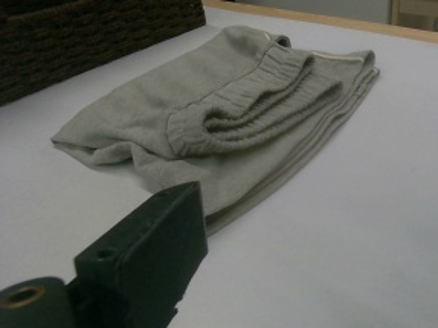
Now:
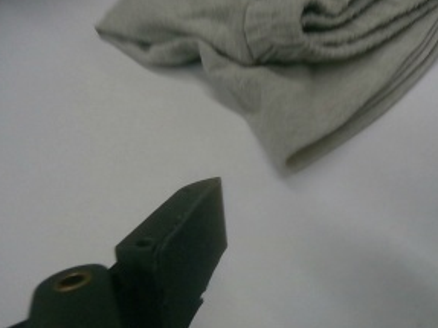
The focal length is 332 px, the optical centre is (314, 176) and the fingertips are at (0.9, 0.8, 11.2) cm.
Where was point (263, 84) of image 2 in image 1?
[176, 172]
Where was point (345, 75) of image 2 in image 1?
[248, 160]
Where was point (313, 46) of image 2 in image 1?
[215, 141]
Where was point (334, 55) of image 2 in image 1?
[235, 146]
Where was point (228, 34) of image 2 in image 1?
[155, 137]
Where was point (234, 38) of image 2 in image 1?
[159, 140]
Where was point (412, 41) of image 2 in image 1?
[303, 132]
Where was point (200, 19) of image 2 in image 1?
[135, 127]
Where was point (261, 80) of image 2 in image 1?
[176, 169]
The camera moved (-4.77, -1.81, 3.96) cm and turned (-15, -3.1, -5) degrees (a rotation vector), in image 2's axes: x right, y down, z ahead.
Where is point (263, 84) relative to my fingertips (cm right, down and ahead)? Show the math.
Same point in image 1: (176, 172)
Lens distortion: small
With the camera's turn undone = (176, 172) rotated by (15, 3.1, 5) degrees = (196, 72)
Parallax in x = 196 - 263 = -67 px
Pixels from centre = 196 - 314 = -118 px
Depth = (focal length × move right - pixels from centre × move ahead) / parallax = (332 × (-4.77) - (-118) × 3.96) / (-67) = (-1583.64 - (-467.28)) / (-67) = -1116.36 / (-67) = 16.7 cm
Right of the camera = (x - centre x) × depth / focal length = (263 - 314) × 16.7 / 332 = -2.6 cm
Down from the camera = (y - centre y) × depth / focal length = (84 - 176) × 16.7 / 332 = -4.6 cm
From the fingertips = (right, down, depth) - fingertips = (-2.6, -4.6, 16.7) - (0.9, 0.8, 11.2) = (-3.5, -5.4, 5.5) cm
Between the fingers? no
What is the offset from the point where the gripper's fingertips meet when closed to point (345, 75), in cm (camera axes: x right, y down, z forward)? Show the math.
Same point in image 1: (248, 160)
Lens distortion: small
With the camera's turn undone = (248, 160) rotated by (15, 3.1, 5) degrees = (269, 65)
Parallax in x = 269 - 345 = -76 px
Pixels from centre = 269 - 314 = -45 px
Depth = (focal length × move right - pixels from centre × move ahead) / parallax = (332 × (-4.77) - (-45) × 3.96) / (-76) = (-1583.64 - (-178.2)) / (-76) = -1405.44 / (-76) = 18.5 cm
Right of the camera = (x - centre x) × depth / focal length = (345 - 314) × 18.5 / 332 = 1.7 cm
Down from the camera = (y - centre y) × depth / focal length = (75 - 176) × 18.5 / 332 = -5.6 cm
From the fingertips = (right, down, depth) - fingertips = (1.7, -5.6, 18.5) - (0.9, 0.8, 11.2) = (0.8, -6.4, 7.3) cm
Between the fingers? no
